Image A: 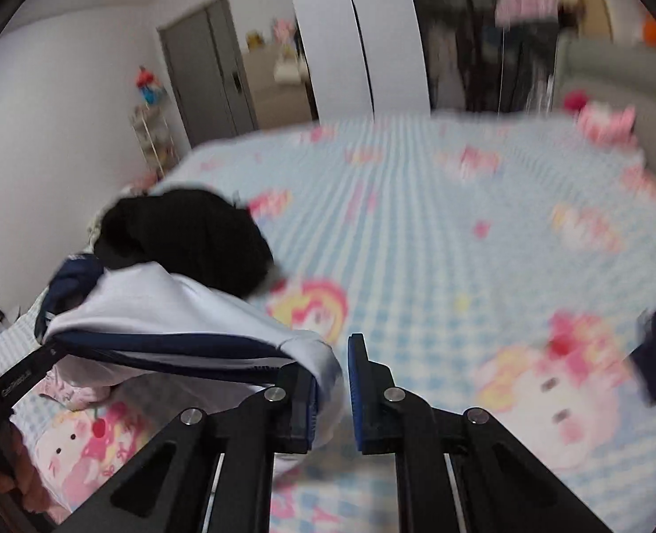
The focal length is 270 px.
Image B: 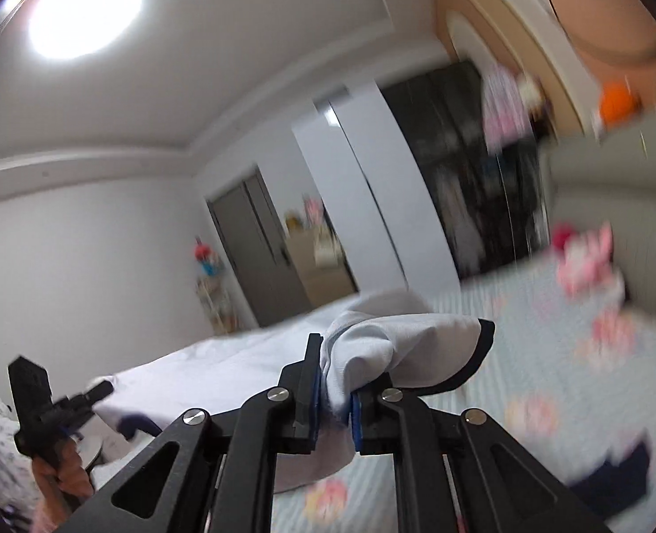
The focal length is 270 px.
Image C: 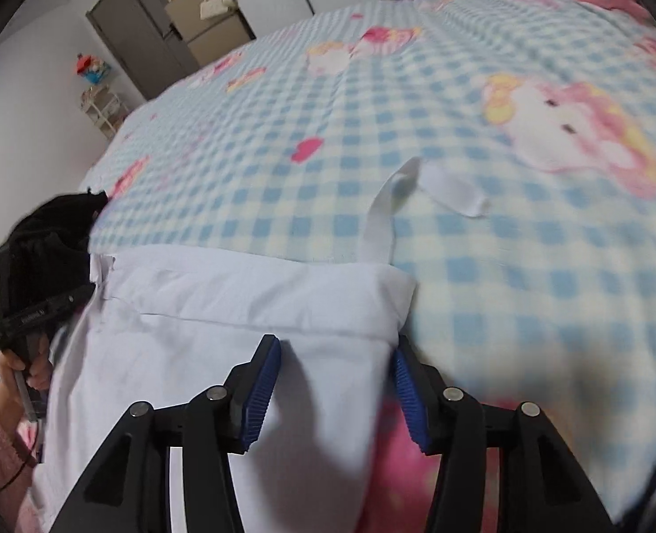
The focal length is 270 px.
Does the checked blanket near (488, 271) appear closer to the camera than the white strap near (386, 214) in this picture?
yes

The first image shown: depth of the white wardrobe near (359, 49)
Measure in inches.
55.2 inches

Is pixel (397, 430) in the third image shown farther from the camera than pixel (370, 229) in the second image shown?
no

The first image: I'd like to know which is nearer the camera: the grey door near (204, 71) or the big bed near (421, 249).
the big bed

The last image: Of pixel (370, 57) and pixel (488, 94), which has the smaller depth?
pixel (488, 94)

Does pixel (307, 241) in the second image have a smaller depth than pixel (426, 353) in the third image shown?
no

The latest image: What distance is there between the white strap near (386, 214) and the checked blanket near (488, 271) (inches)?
2.6 inches

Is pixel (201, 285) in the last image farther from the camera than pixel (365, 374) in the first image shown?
yes

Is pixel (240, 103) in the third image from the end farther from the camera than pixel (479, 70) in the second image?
yes

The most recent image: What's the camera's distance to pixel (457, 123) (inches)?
6.7 inches

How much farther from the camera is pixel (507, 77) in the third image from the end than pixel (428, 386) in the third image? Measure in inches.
45.8 inches

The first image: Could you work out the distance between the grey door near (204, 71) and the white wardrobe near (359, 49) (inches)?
69.1 inches

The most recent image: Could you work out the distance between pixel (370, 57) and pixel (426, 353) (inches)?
14.8 inches

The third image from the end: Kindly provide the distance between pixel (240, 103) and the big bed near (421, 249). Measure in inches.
106.9 inches

